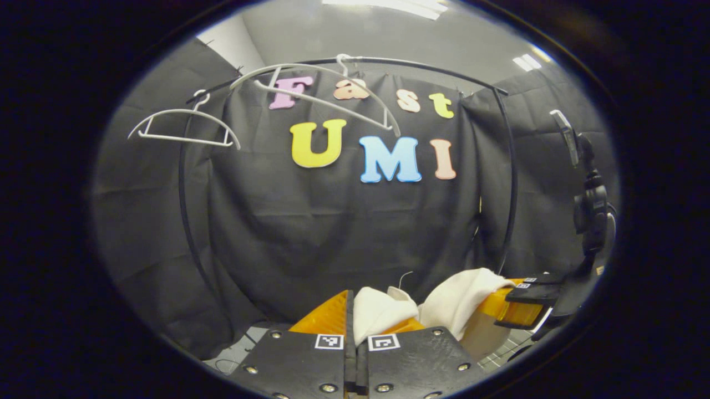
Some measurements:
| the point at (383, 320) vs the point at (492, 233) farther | point at (492, 233) |
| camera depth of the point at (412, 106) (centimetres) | 89.2 |
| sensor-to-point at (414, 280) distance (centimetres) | 87.1 |
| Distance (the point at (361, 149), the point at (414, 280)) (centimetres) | 86.1 |
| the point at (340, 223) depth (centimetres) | 86.5 |
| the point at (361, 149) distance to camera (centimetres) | 88.3 |
